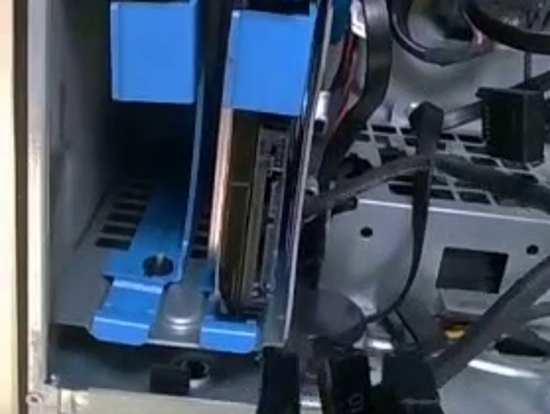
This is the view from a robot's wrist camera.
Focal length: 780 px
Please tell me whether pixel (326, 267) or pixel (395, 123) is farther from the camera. pixel (395, 123)
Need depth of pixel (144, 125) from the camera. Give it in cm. 35.0 centimeters
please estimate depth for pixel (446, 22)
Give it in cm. 33.1 centimeters
